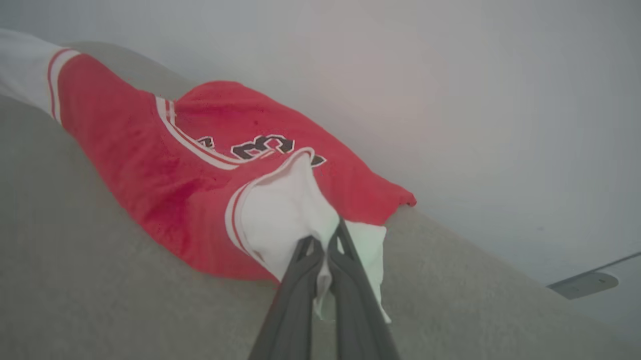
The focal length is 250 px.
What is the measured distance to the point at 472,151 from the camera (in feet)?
1.143

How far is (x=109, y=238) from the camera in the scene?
22.3 cm

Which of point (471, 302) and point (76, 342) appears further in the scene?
point (471, 302)

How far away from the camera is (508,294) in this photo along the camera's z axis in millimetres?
258

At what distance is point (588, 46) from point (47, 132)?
60.0 centimetres

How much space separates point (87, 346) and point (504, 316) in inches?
14.44

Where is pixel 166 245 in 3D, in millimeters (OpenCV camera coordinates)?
(-138, 61, 220)

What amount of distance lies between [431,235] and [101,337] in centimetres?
32.3

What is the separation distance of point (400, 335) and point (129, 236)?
10.30 inches

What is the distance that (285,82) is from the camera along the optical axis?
0.438 m

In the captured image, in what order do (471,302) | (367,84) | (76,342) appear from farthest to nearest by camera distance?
(367,84) → (471,302) → (76,342)

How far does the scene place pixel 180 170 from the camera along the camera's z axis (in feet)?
0.800

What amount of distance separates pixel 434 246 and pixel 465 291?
0.053 meters

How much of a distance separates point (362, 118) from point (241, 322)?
328 mm

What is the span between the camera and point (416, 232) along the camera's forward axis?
28.7 centimetres

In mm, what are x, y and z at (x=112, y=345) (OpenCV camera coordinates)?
(-155, 126, 177)

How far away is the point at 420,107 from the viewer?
34.6cm

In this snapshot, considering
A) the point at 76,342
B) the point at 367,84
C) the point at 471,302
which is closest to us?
the point at 76,342

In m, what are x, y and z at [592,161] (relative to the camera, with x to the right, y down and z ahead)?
(0.325, -0.020, 0.277)

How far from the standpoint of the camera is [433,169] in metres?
0.402

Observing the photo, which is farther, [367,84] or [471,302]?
[367,84]

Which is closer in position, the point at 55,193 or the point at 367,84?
the point at 55,193

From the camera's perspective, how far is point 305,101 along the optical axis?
440mm
